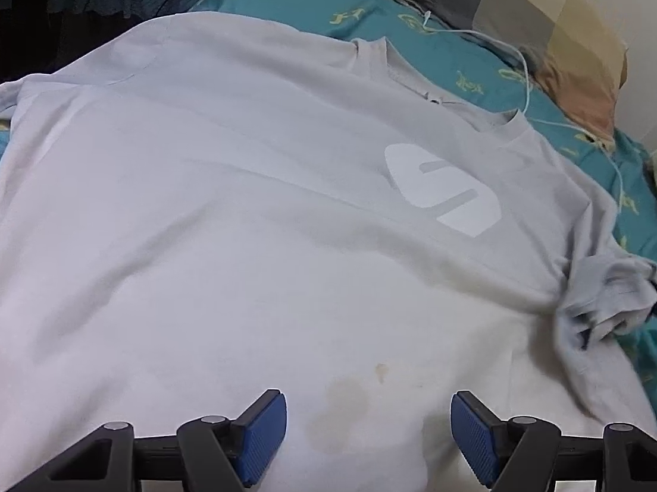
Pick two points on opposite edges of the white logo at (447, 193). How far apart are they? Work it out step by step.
True size ≈ 8.9 cm
Edge pixels: (384, 154), (494, 223)
Size in pixels = sqrt((494 - 384)^2 + (223 - 154)^2) = 130 px
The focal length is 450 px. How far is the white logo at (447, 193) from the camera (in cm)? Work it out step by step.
Depth = focal length * true size / size in pixels = 450 * 8.9 / 130 = 30.8 cm
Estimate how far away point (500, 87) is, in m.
0.589
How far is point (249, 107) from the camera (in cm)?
26.5
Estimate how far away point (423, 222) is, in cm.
26.3
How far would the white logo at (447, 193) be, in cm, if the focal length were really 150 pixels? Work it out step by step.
Depth = focal length * true size / size in pixels = 150 * 8.9 / 130 = 10.3 cm
